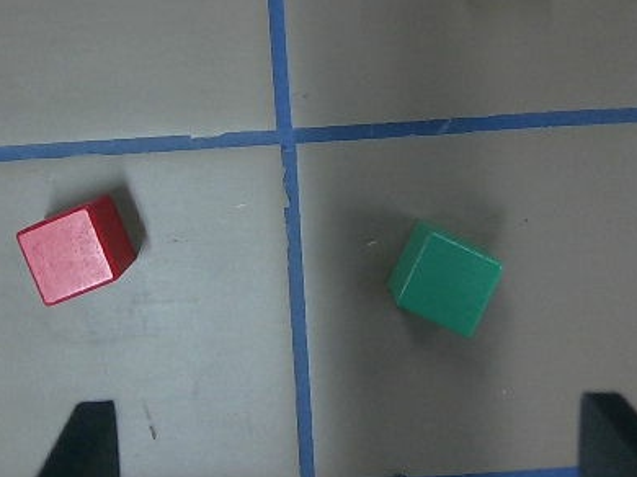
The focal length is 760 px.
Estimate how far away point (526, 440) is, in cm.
50.5
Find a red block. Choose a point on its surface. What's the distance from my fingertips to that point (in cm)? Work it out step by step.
Where the fingertips would meet: pixel (342, 413), depth ≈ 16.0 cm
Red block: pixel (77, 252), depth ≈ 45.3 cm
Ahead = object depth − fingertip depth = 45.3 − 16.0 = 29.3 cm
Right of the fingertips ≈ -13.7 cm
Down from the fingertips ≈ 1.0 cm
Straight-line distance = √(ahead² + right² + down²) = √(29.3² + (-13.7)² + 1.0²) = 32.4 cm
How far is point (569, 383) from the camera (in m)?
0.502
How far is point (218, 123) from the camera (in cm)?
49.6
